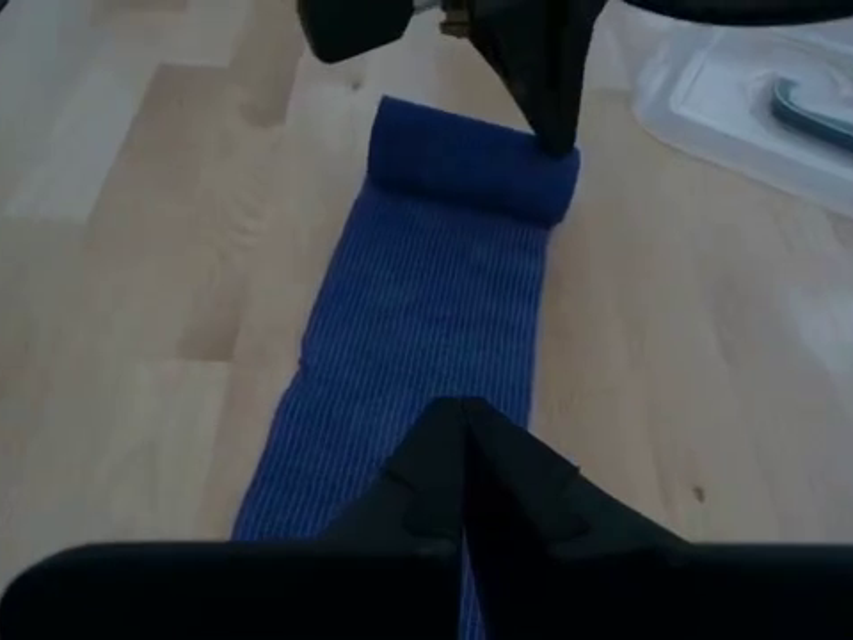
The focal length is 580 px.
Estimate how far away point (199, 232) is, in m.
0.290
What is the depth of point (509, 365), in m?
0.249
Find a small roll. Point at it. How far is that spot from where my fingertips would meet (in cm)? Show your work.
Where the fingertips would meet: pixel (462, 421), depth ≈ 10.9 cm
Small roll: pixel (454, 159), depth ≈ 28.5 cm
Forward = object depth - fingertip depth = 28.5 - 10.9 = 17.6 cm
Right of the fingertips ≈ 1.3 cm
Down from the fingertips ≈ -10.0 cm
Distance = √(forward² + right² + down²) = √(17.6² + 1.3² + (-10.0)²) = 20.3 cm
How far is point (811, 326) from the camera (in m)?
0.273
